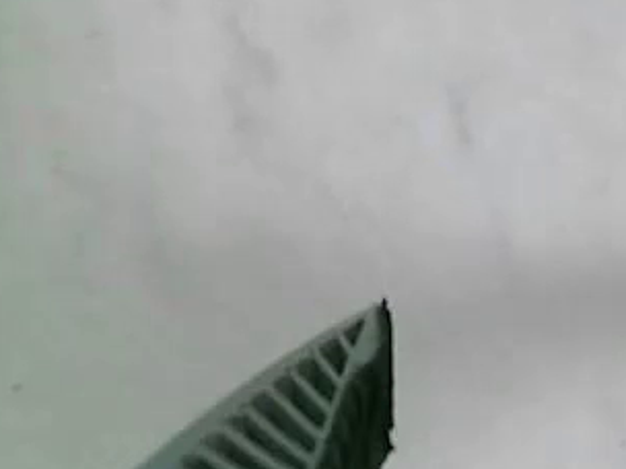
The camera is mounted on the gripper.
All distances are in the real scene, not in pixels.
Straight-line distance, the spot at pixel (268,227) to the spot at pixel (124,307): 1.2 in.
From the lens, the spot at pixel (429,311) is about 6.0 in away.
As the crow flies, the spot at pixel (429,311) to the spot at pixel (557,358) is 0.9 in.
